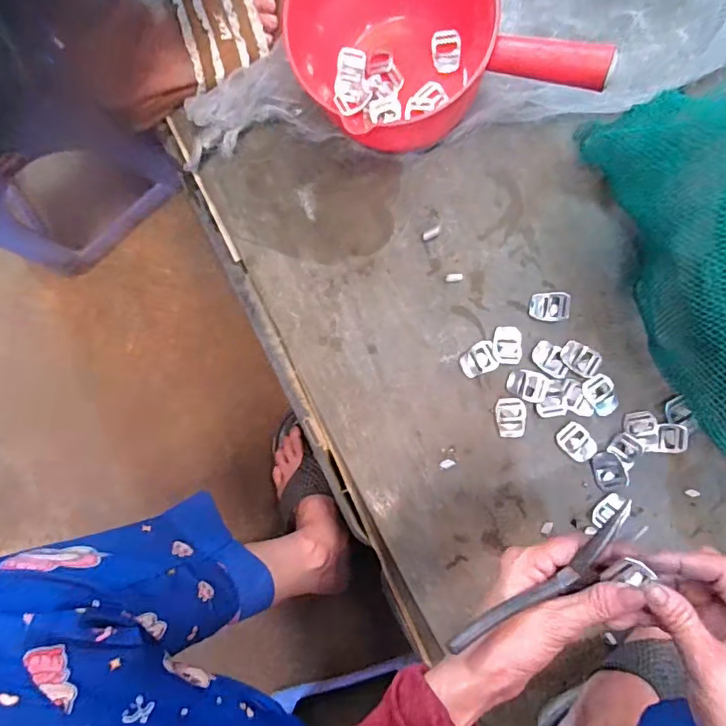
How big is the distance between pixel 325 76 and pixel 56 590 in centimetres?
51.2

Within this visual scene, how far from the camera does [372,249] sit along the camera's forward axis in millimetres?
536

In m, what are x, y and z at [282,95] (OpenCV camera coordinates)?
(-0.079, -0.273, 0.541)

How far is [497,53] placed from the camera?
42.6 centimetres

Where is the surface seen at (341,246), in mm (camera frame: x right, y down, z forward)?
(-20, -122, 543)

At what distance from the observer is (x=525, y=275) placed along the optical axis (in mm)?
497

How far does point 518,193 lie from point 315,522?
1.410 ft

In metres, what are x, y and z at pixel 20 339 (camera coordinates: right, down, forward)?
(-0.512, -0.032, 0.808)

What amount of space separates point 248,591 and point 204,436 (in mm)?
291

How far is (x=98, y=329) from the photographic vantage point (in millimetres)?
769

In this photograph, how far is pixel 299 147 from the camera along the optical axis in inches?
21.70

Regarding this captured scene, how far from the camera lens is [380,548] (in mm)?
514

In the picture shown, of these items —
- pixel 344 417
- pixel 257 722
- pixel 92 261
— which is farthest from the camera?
pixel 92 261

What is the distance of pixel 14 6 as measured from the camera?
411 millimetres

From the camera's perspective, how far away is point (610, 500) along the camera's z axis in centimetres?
46.3

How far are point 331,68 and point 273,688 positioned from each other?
77.4cm

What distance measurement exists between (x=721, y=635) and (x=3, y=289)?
0.969 meters

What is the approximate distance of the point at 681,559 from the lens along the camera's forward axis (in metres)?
0.261

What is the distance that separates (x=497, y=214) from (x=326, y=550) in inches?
16.37

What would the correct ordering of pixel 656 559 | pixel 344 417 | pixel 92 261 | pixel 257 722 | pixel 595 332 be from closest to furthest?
pixel 656 559, pixel 257 722, pixel 595 332, pixel 344 417, pixel 92 261

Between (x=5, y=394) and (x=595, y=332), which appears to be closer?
(x=595, y=332)

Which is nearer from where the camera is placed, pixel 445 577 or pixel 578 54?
pixel 578 54

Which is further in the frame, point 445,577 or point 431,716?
point 445,577
